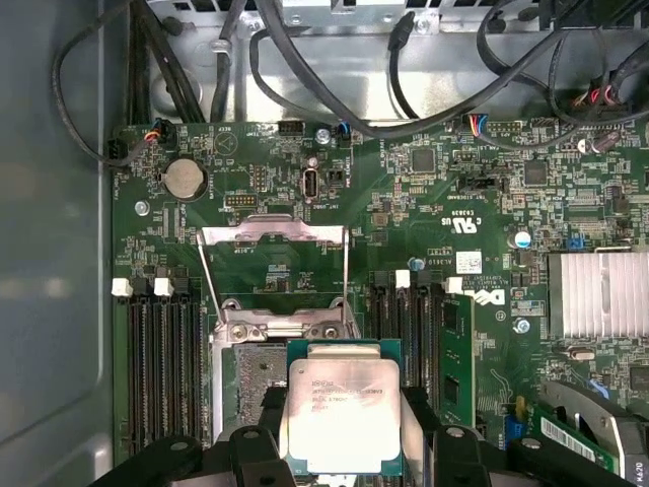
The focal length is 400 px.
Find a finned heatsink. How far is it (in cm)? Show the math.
Pixel: (598, 289)
Endpoints: (598, 253), (598, 336)
Size in pixels = 336 - 253 = 83 px
Physical size ≈ 4.1 cm
Depth = focal length · physical size / size in pixels = 400 · 4.1 / 83 = 19.8 cm
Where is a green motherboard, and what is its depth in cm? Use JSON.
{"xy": [438, 205], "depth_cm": 20.7}
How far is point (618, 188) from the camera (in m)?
0.205
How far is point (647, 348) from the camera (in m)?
0.204
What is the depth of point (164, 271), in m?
0.207
